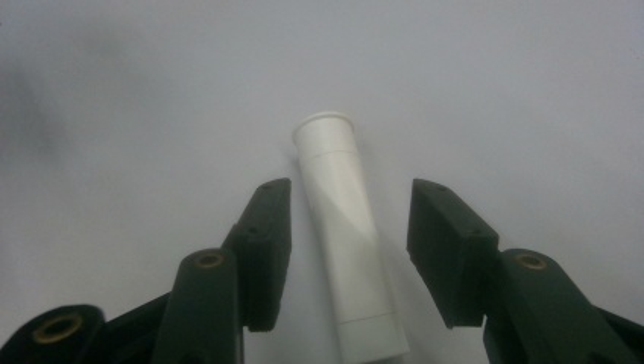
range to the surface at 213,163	154 millimeters.
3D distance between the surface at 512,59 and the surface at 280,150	133 millimeters.
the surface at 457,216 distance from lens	77 millimeters.
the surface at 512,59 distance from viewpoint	175 millimeters.
